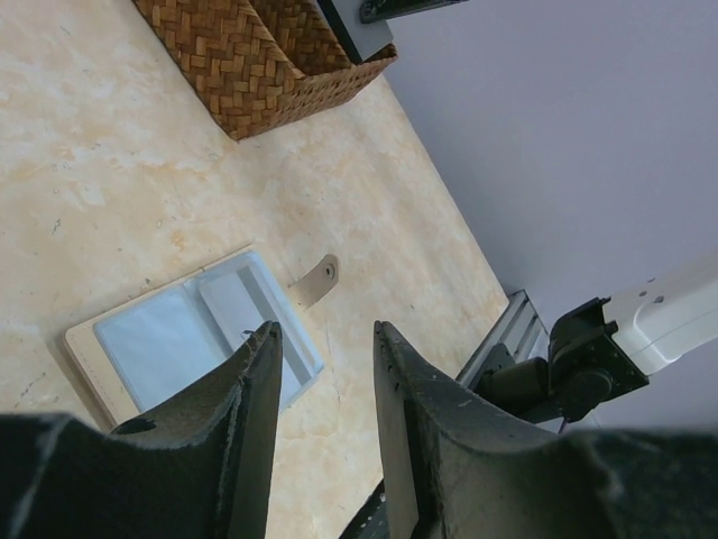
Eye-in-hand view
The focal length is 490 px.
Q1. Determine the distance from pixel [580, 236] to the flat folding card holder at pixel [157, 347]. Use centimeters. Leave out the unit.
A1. 67.0

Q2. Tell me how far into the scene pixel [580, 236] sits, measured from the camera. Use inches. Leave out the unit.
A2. 29.3

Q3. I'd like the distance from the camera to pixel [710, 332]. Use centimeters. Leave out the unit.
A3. 39.9

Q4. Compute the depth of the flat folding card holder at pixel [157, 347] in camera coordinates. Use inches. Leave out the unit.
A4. 9.5

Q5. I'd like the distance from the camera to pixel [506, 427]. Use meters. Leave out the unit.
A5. 0.072

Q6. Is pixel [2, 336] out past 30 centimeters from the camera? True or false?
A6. false

